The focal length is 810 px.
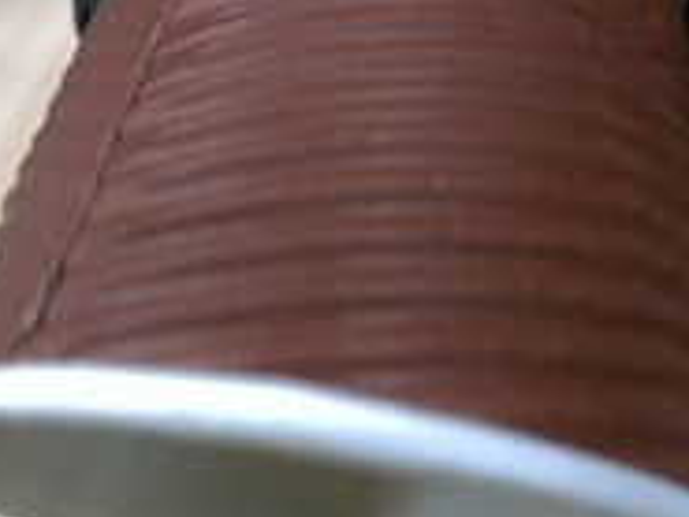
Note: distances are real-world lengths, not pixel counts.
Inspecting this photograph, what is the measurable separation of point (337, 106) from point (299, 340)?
20 mm

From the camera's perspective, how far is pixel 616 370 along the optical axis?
0.06 m

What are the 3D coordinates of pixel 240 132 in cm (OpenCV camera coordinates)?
(-0.8, -1.0, 6.2)

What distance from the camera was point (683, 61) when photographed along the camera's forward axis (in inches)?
3.20

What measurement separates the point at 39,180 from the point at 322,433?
0.04m

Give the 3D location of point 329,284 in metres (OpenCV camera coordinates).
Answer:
(-0.001, 0.002, 0.055)

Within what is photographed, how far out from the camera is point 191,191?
0.197 feet

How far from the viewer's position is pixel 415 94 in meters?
0.06

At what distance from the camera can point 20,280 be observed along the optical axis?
0.202 feet

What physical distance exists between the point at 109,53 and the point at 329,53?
0.072 feet

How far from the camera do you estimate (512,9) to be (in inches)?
2.75

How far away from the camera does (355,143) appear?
0.06m

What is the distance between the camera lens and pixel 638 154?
6.9 centimetres

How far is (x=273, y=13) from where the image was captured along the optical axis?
2.71 inches

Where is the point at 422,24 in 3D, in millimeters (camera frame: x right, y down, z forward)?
(6, -19, 67)
